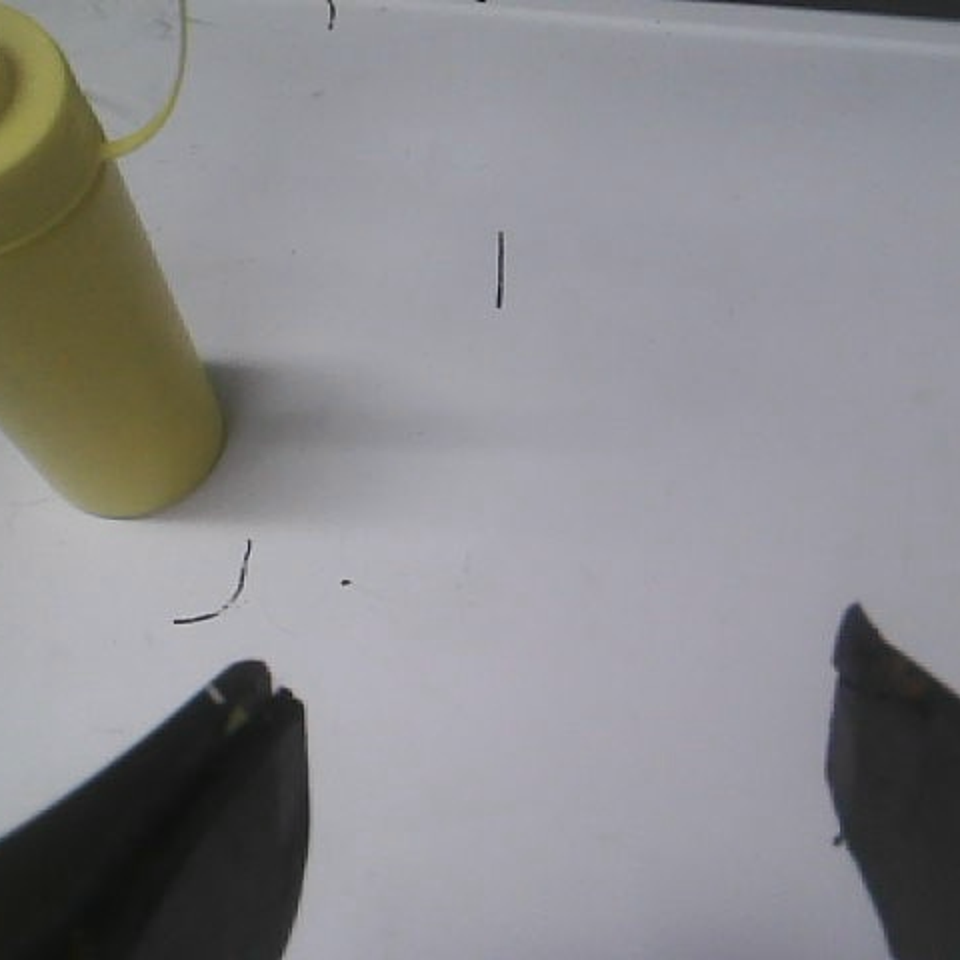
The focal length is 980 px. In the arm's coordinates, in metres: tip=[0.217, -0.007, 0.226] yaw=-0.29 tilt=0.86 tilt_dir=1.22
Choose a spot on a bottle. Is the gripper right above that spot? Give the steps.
Bottle: at (39, 295)
Spot straight below the gripper: (520, 892)
Error right in the image: about -0.115 m
Error up in the image: about 0.117 m
Image right, in the arm's axes = (cos(yaw), sin(yaw)) = (cos(-0.29), sin(-0.29)) = (0.958, -0.286)
Image up, in the arm's axes = (-sin(yaw), cos(yaw)) = (0.286, 0.958)
Move = error right * image right + error up * image up = -0.115 * (0.958, -0.286) + 0.117 * (0.286, 0.958) = (-0.077, 0.145) m
Target = tip + move = (0.217, -0.007) + (-0.077, 0.145) = (0.140, 0.138) m
Length of the move = sqrt((-0.077)^2 + 0.145^2) = 0.164 m
Lined up (within 0.02 m)? 0.164 >= 0.02, so no
